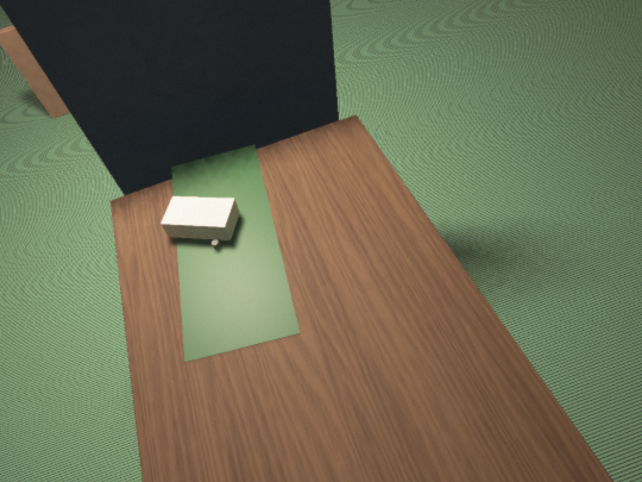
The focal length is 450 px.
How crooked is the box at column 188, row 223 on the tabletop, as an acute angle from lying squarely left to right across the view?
About 9°
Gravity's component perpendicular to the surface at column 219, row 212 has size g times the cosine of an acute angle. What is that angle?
About 0°
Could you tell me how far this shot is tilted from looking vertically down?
About 39°
